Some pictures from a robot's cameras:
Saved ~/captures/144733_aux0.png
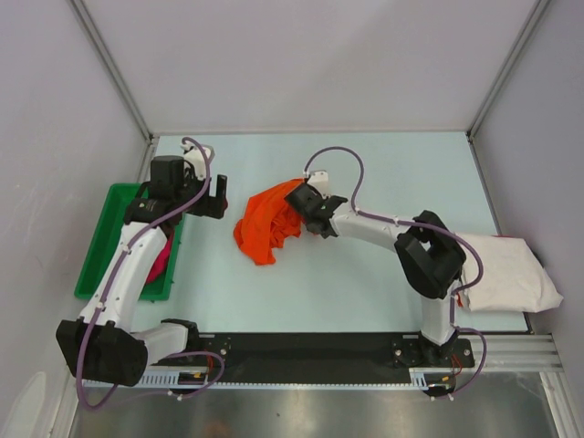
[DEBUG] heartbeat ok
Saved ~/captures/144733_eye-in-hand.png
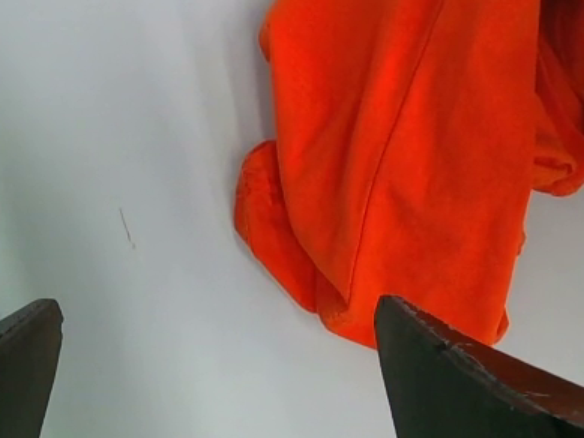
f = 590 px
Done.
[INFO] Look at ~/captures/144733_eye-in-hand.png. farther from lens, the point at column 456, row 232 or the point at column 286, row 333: The point at column 286, row 333
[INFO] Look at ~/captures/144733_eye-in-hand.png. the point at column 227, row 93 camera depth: 35.3 cm
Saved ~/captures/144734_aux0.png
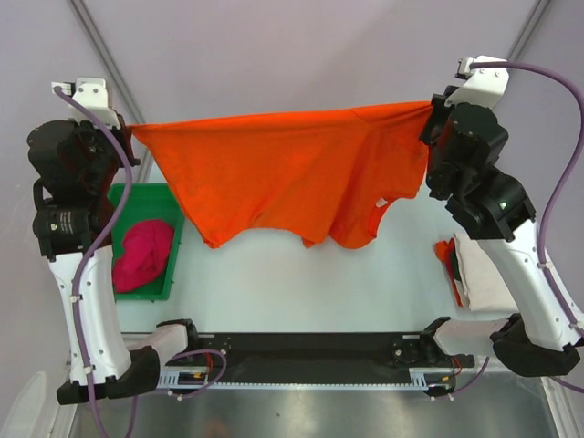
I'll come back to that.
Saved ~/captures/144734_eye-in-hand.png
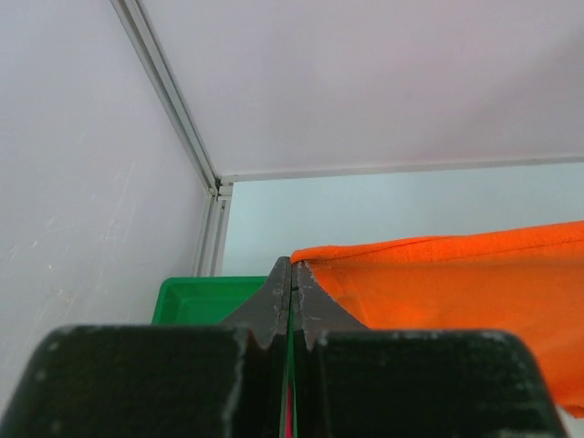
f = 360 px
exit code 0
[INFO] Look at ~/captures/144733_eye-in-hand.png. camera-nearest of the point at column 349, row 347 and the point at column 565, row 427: The point at column 565, row 427
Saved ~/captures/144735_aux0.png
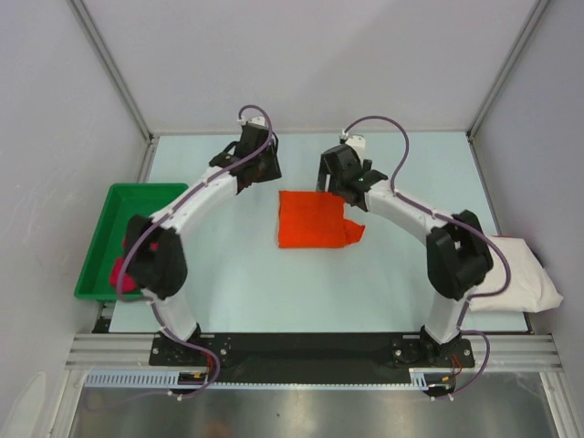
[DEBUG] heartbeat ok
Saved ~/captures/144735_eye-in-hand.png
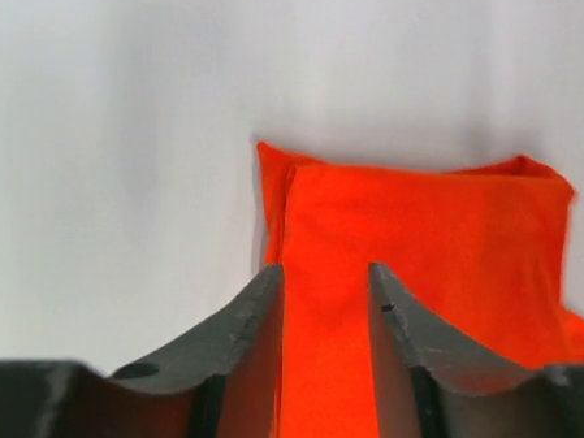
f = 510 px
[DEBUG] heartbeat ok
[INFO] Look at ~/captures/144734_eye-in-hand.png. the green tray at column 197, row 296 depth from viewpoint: 64.5 cm
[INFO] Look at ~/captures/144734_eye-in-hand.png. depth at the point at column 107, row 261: 47.2 cm
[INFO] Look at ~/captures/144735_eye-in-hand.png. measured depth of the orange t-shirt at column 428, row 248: 28.7 cm
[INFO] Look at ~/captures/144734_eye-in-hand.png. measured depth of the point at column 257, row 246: 70.5 cm
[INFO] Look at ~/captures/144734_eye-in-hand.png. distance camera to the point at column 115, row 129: 49.4 cm
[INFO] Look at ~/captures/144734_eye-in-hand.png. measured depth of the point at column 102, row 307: 45.7 cm
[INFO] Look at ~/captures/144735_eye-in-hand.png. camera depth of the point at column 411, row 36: 29.5 cm
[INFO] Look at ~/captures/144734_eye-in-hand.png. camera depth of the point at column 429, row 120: 68.4 cm
